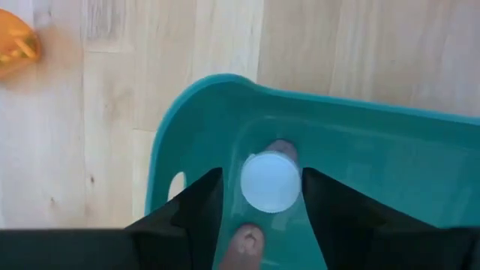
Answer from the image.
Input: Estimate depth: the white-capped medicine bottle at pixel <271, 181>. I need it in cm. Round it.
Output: 10
